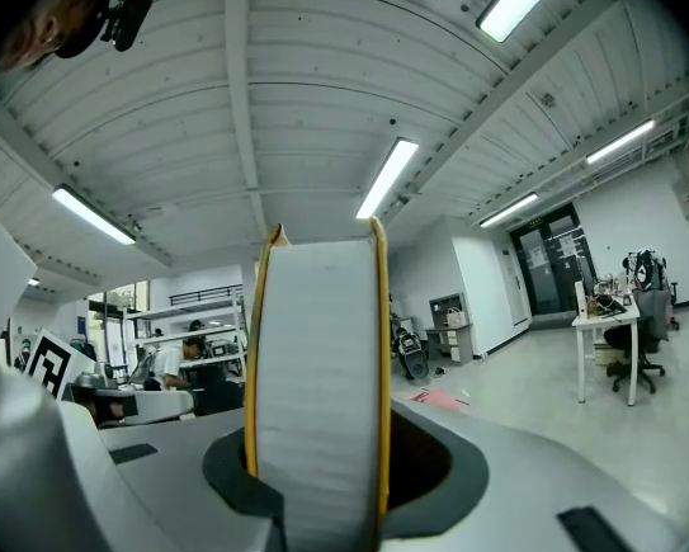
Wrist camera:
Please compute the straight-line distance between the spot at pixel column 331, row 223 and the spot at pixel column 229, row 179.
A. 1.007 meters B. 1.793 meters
B. 1.793 meters
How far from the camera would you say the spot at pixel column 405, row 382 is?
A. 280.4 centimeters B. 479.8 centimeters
A. 280.4 centimeters
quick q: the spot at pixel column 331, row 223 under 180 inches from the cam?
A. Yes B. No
A. Yes
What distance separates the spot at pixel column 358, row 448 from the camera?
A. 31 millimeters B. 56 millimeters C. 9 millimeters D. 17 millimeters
B. 56 millimeters
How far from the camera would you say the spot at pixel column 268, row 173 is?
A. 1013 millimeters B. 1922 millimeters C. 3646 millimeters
B. 1922 millimeters
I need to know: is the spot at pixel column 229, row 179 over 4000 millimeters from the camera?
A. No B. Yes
A. No
